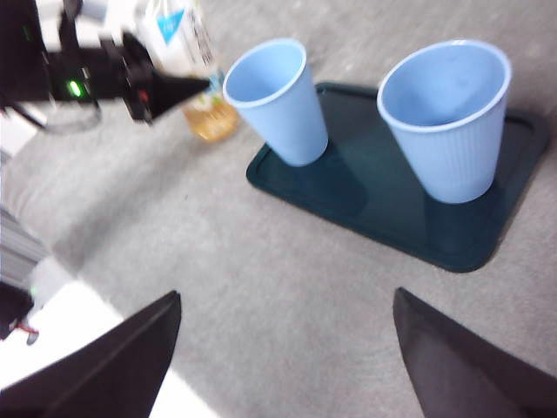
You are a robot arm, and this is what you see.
Work out whether the surface at (451, 388) or the surface at (376, 168) is the more distant one. The surface at (376, 168) sits farther back.
Compute the depth of the surface at (67, 33) in camera coordinates. A rough figure will do. The surface at (67, 33) sits about 36 cm away.
How far is the surface at (511, 270) from where the picture was taken? A rough figure will do. Estimated at 29 cm.
How far away does the surface at (192, 299) sit from the point where this was shot? A rough figure will do. Estimated at 40 cm.
What's the camera depth reading for the surface at (368, 290)? A rough figure will do. 32 cm from the camera.
Range to the surface at (406, 233)? A rough figure will do. 33 cm or so.
